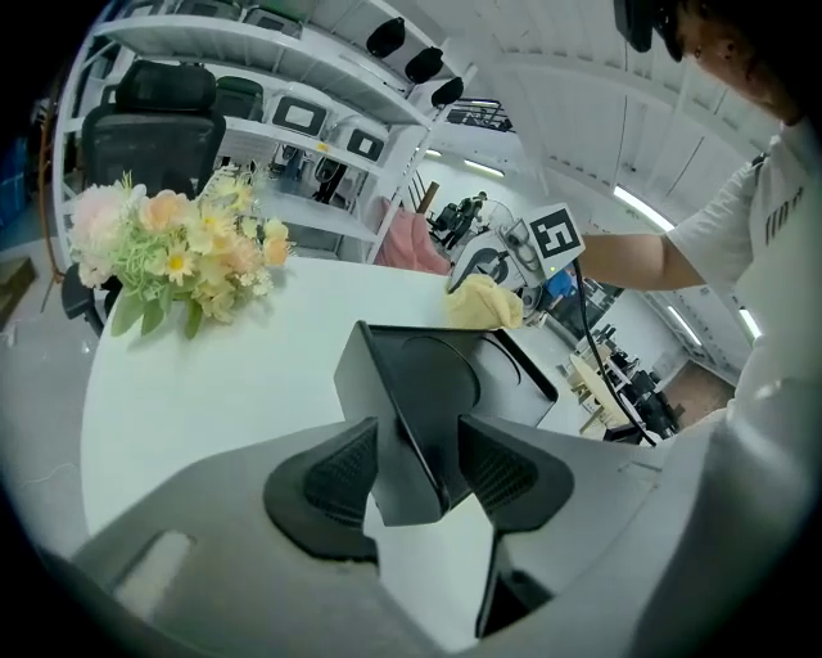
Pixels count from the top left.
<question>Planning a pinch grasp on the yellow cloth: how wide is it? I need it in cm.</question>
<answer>7.5 cm.</answer>
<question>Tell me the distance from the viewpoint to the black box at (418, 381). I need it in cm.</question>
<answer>12.1 cm.</answer>
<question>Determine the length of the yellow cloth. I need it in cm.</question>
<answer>10.6 cm.</answer>
